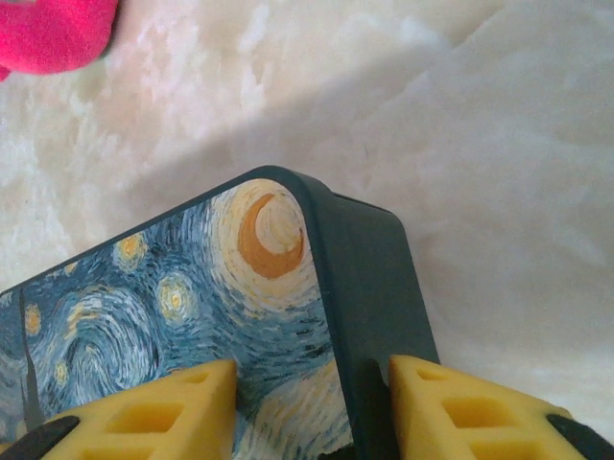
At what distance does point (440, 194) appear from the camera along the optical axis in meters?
0.142

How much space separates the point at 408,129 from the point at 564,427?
0.115 m

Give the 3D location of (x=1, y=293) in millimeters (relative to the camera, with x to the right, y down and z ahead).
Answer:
(-135, 26, 164)

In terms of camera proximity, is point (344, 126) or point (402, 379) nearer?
point (402, 379)

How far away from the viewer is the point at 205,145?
20.9 centimetres

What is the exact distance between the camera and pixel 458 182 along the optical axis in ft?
0.455

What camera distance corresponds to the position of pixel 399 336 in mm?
104

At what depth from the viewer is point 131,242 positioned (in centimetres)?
11.6

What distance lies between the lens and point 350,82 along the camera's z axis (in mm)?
164

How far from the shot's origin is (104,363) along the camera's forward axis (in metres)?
0.123

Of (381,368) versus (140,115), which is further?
(140,115)

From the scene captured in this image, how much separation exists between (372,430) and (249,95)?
167mm

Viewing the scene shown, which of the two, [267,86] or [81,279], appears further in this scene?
[267,86]

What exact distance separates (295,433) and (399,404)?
24 mm

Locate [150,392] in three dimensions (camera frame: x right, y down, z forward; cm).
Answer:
(-3.0, 3.1, 7.2)

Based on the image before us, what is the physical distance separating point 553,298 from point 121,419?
0.414 ft

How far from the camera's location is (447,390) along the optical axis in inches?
2.86
